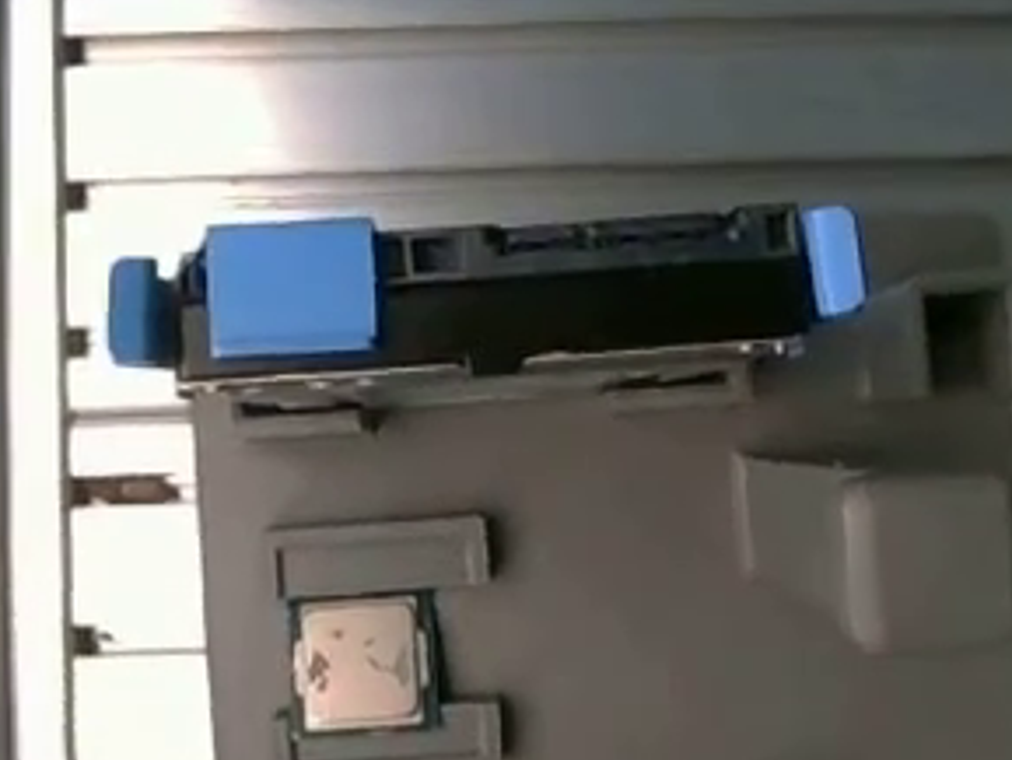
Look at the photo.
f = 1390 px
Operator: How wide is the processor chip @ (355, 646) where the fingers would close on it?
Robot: 35mm
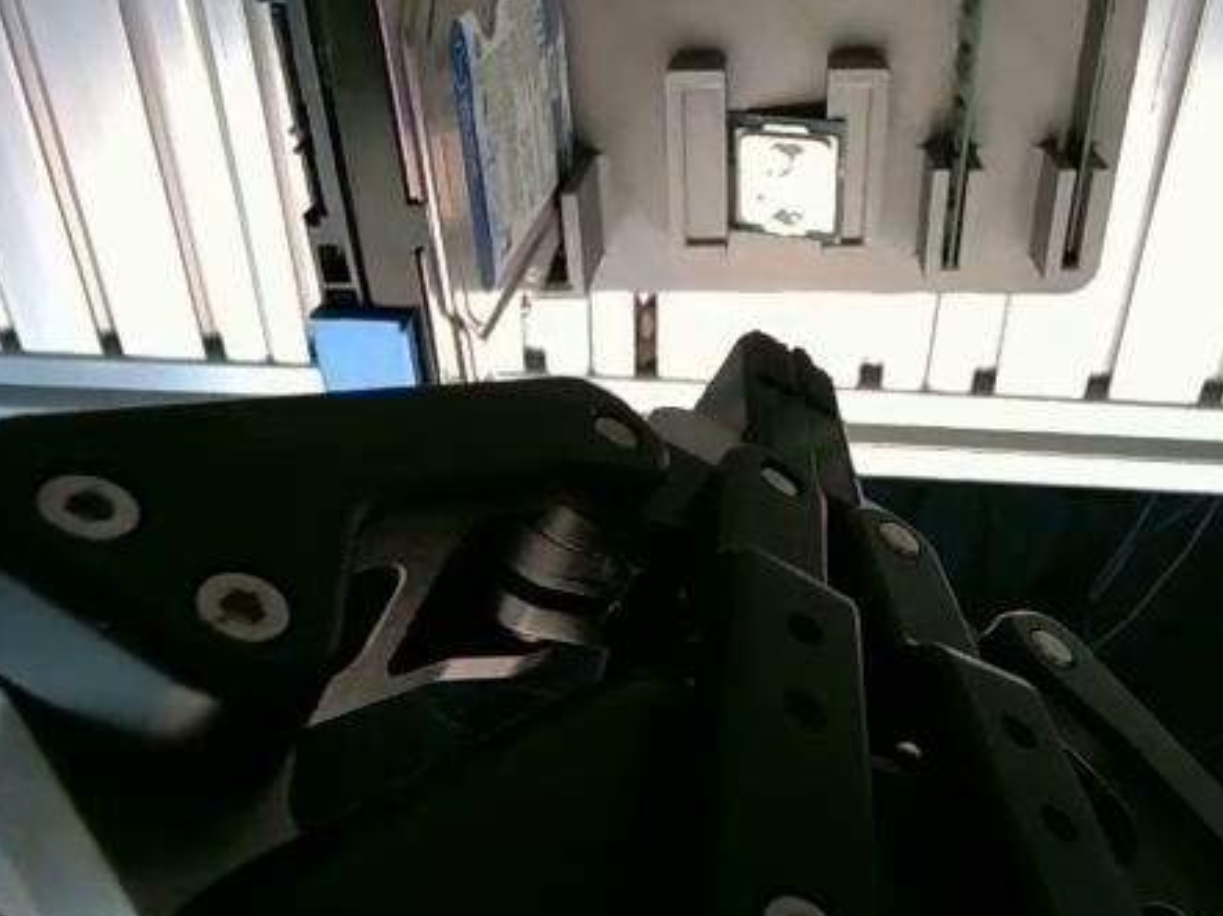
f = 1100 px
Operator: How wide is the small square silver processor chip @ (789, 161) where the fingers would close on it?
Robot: 32mm
